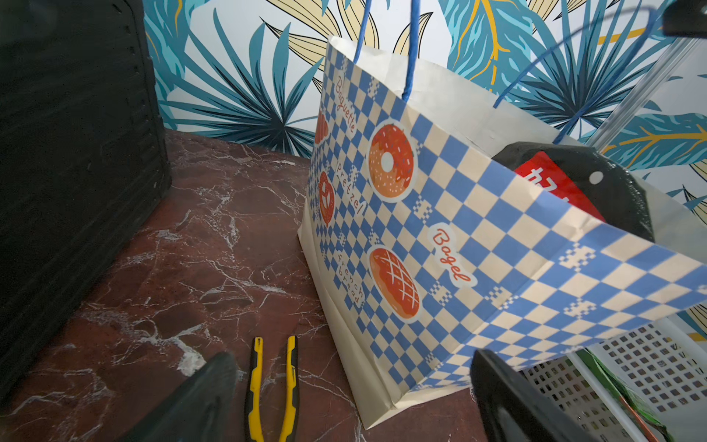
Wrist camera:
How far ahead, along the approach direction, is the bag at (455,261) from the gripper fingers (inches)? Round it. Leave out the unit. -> 2
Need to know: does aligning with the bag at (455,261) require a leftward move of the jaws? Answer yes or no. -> No
